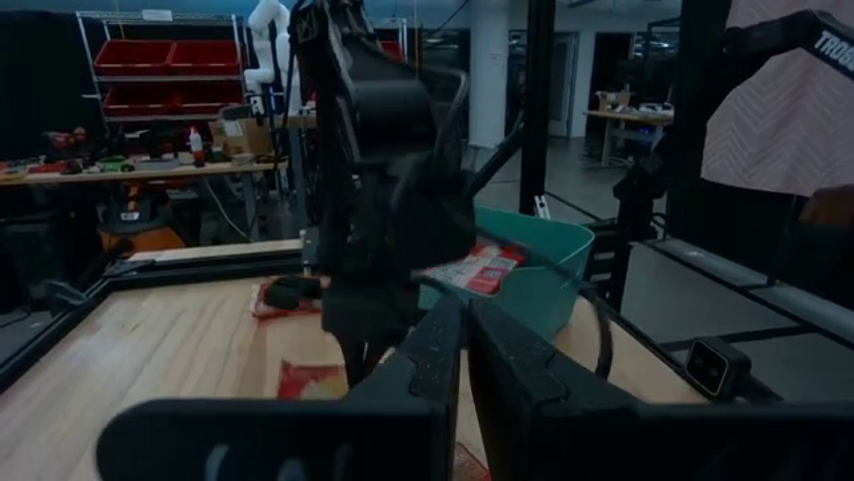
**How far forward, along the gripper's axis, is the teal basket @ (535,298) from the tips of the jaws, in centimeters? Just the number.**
34.8

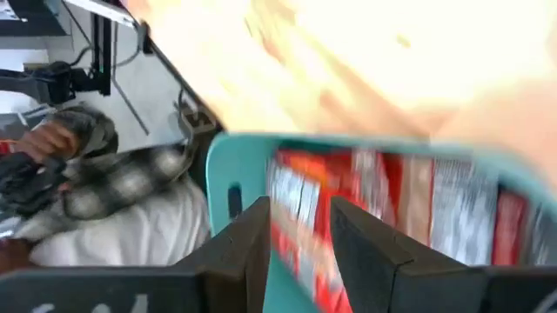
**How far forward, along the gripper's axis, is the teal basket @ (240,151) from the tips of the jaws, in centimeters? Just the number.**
18.4

